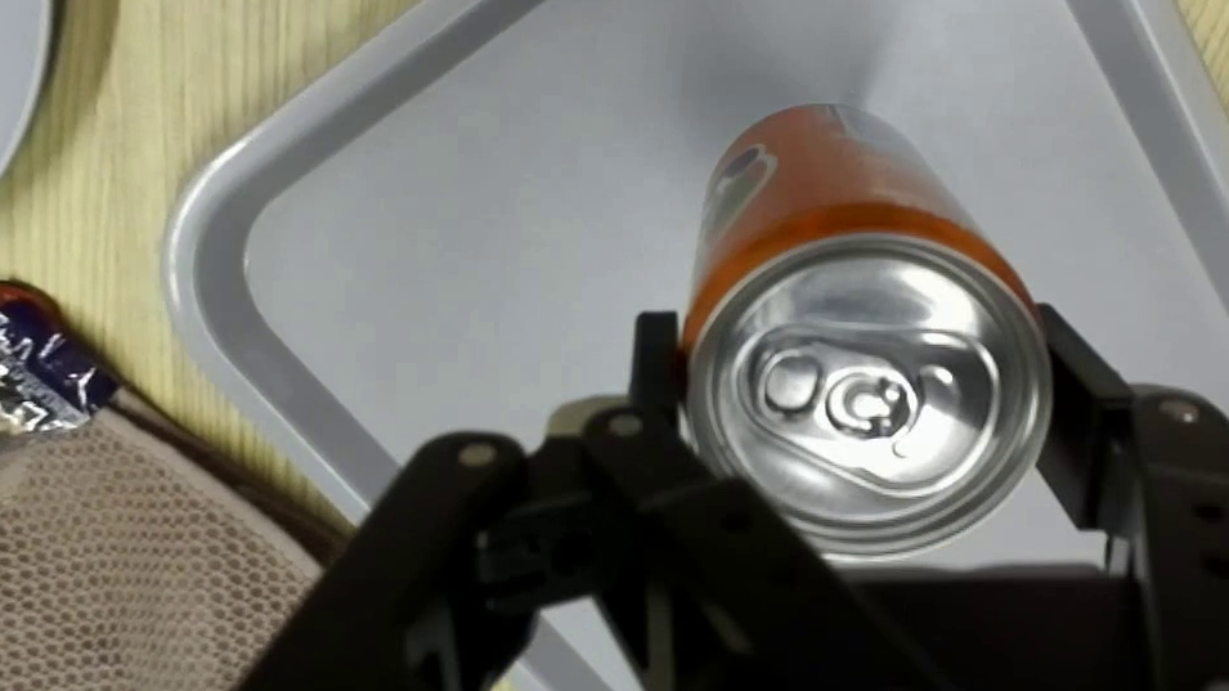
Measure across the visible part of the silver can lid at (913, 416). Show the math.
Real size: about 5.3 cm
Edges: (741, 284), (1010, 491)
Size in pixels = sqrt((1010 - 741)^2 + (491 - 284)^2) = 339 px
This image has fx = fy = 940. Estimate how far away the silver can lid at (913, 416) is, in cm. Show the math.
Depth = focal length * real size / size in pixels = 940 * 5.3 / 339 = 14.7 cm
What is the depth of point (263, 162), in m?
0.28
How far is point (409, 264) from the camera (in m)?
0.31
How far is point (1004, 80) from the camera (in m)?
0.28
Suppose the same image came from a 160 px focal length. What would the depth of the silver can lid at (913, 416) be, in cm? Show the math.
Depth = focal length * real size / size in pixels = 160 * 5.3 / 339 = 2.5 cm
